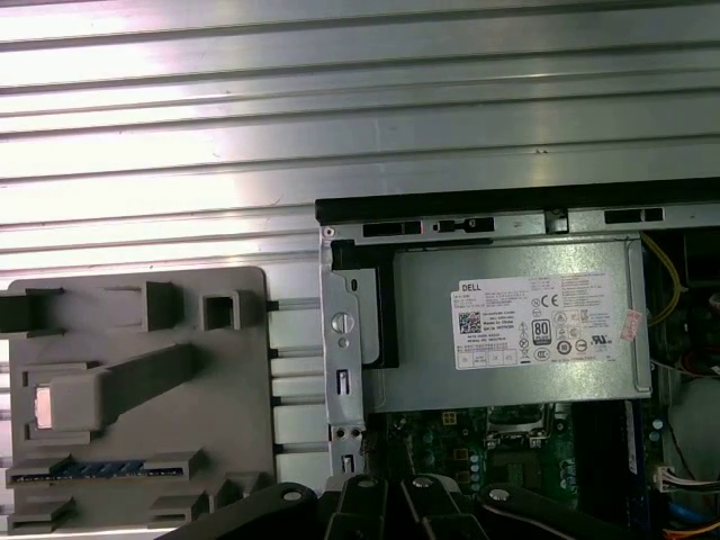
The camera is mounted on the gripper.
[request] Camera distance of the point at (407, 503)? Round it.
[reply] Around 4 inches.
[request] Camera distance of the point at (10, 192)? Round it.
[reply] Around 15 inches.
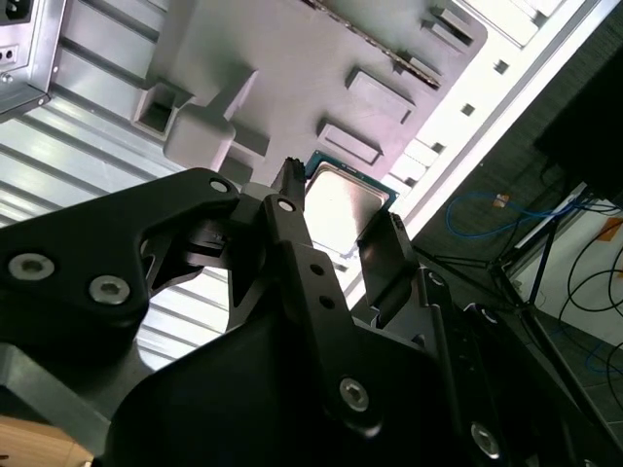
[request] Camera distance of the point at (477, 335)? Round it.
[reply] Around 4 inches.
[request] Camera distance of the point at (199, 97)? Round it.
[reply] Around 12 inches.
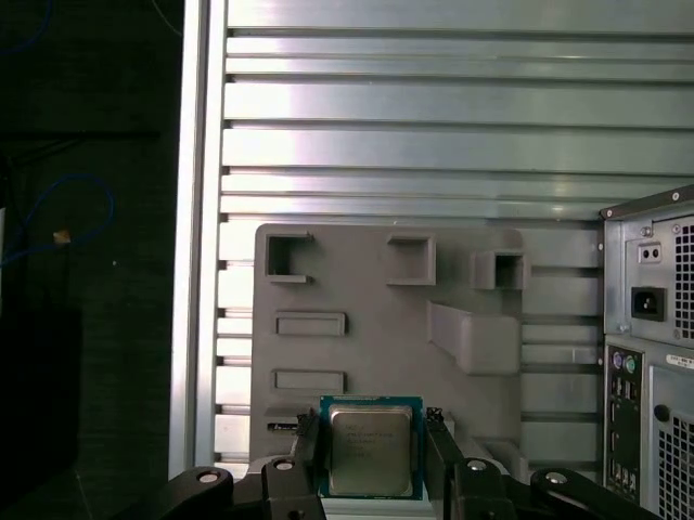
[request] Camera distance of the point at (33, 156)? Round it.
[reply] Around 45 inches.
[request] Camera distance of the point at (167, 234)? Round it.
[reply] Around 48 inches.
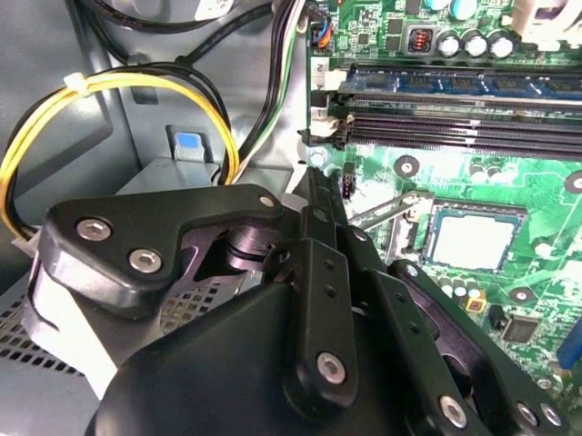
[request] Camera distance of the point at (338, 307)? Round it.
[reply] Around 3 inches.
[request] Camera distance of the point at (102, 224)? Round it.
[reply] Around 3 inches.
